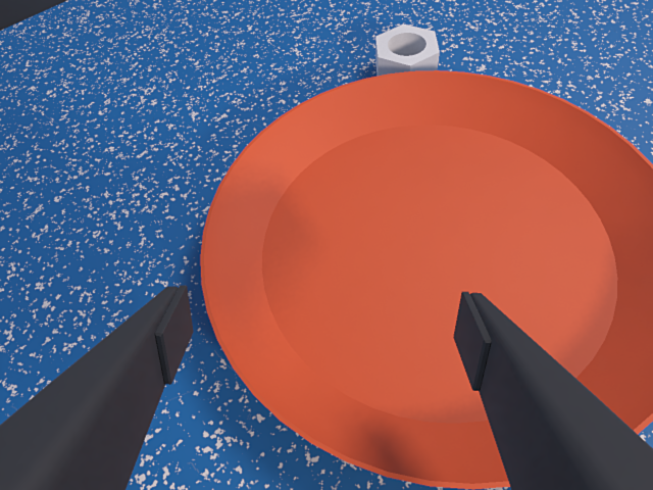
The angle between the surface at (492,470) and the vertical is 49°.
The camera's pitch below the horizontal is 57°.
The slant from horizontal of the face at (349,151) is 0°.
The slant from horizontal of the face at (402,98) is 38°.
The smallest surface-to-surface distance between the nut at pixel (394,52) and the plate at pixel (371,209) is 0.4 inches.
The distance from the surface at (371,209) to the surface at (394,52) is 4.4 inches.
